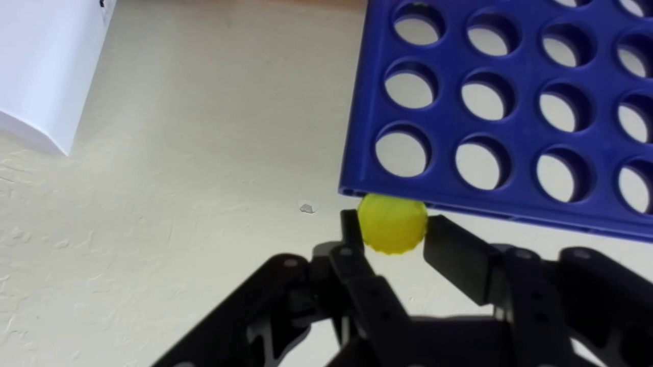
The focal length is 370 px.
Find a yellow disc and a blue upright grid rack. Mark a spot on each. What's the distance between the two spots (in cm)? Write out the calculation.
Yellow disc: pixel (392, 218), depth: about 15.7 cm
Blue upright grid rack: pixel (448, 122), depth: about 16.7 cm
Offset across the image: about 5.0 cm
Depth offset = 16.7 - 15.7 = 1.0 cm
Distance = sqrt(offset across the image^2 + depth offset^2) = sqrt(5.0^2 + 1.0^2) = 5.1 cm
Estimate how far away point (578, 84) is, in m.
0.174
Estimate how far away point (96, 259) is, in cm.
35.4
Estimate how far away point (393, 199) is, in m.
0.159
